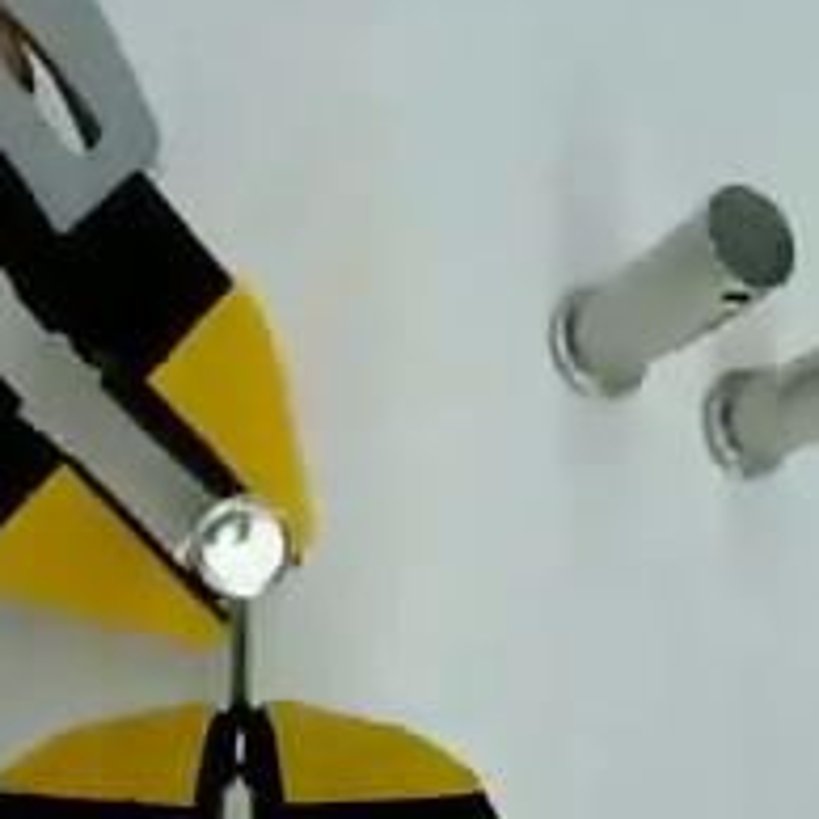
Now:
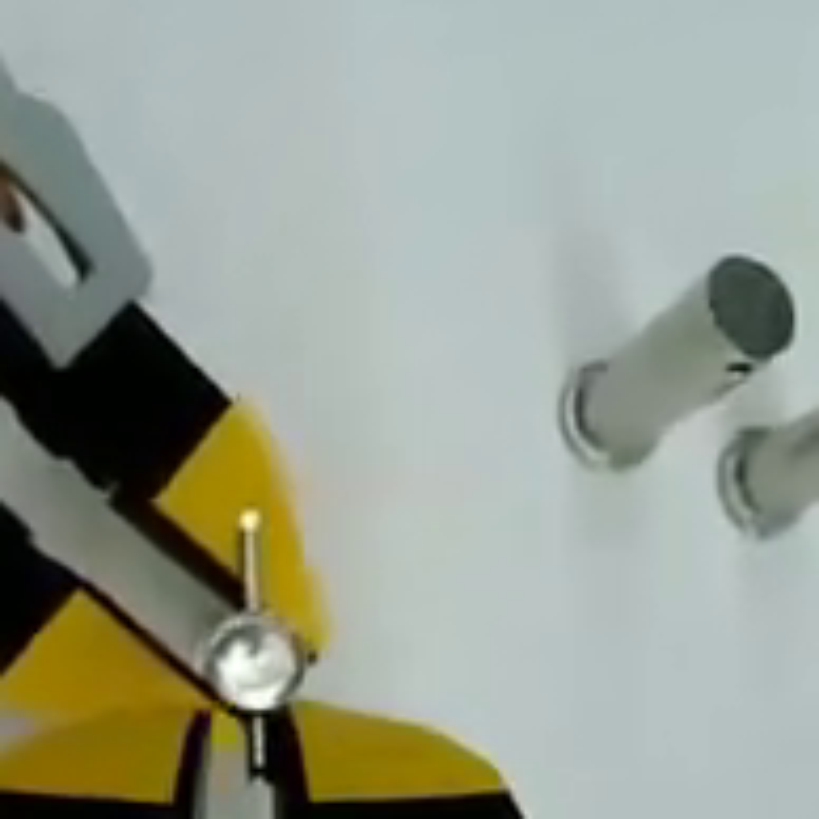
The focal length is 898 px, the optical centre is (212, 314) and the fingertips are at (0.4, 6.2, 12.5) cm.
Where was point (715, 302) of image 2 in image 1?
[714, 231]
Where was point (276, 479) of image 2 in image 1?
[272, 364]
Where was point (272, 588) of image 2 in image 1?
[262, 477]
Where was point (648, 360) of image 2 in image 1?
[641, 287]
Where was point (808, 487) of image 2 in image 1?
[794, 432]
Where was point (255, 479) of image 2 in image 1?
[252, 361]
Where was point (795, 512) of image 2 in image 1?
[779, 458]
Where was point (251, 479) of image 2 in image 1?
[247, 361]
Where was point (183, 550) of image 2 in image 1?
[174, 435]
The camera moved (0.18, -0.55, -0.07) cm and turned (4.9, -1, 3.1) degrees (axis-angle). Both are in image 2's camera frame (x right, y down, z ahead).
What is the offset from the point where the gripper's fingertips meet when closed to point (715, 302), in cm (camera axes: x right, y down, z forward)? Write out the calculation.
Match in image 1: (714, 231)
Lens distortion: too large to triangulate
Depth ≈ 13.1 cm
Right of the camera ≈ 8.3 cm
Down from the camera ≈ -0.2 cm
Offset = (right, down, depth) - fingertips = (8.3, -0.2, 13.1) - (0.4, 6.2, 12.5) = (7.9, -6.4, 0.6) cm
Between the fingers? no
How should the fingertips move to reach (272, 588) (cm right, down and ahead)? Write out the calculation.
Match in image 1: (262, 477)
Lens distortion: too large to triangulate
Depth ≈ 13.6 cm
Right of the camera ≈ 0.9 cm
Down from the camera ≈ 4.3 cm
Offset = (right, down, depth) - fingertips = (0.9, 4.3, 13.6) - (0.4, 6.2, 12.5) = (0.5, -1.9, 1.1) cm
Between the fingers? no
